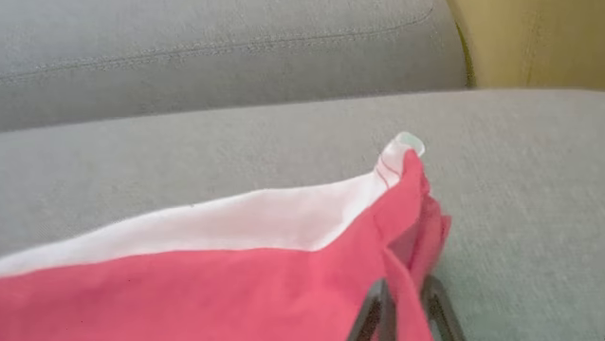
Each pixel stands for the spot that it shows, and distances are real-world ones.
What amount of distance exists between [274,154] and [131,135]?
8.7cm

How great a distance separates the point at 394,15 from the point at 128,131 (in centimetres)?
27.7

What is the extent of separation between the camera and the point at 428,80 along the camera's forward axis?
46.5 cm

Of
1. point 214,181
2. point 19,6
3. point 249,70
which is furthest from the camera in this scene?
point 19,6

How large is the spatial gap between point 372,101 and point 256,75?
0.595 ft

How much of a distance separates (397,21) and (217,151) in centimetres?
27.0

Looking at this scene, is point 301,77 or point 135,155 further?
point 301,77

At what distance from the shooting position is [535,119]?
25.9 centimetres

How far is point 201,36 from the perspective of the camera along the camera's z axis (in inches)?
17.94

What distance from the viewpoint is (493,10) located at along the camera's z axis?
1.425 ft

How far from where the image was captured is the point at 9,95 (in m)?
0.464

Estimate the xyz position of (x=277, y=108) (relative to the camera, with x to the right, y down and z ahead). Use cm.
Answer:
(-1.4, -3.7, 30.7)

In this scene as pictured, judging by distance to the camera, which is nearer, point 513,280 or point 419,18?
point 513,280

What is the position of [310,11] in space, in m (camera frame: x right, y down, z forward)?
(0.010, -0.141, 0.459)

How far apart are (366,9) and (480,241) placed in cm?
33.0

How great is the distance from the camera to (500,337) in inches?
5.77

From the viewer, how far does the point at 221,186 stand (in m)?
0.234

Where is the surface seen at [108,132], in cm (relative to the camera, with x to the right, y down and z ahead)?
(-10.6, -1.9, 29.5)

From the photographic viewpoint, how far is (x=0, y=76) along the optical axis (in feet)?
1.523

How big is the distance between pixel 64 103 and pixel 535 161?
0.401m

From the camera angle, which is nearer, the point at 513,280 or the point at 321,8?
the point at 513,280

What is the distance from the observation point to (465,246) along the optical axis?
0.596 ft

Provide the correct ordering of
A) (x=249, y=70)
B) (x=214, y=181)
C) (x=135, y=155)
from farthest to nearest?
(x=249, y=70), (x=135, y=155), (x=214, y=181)
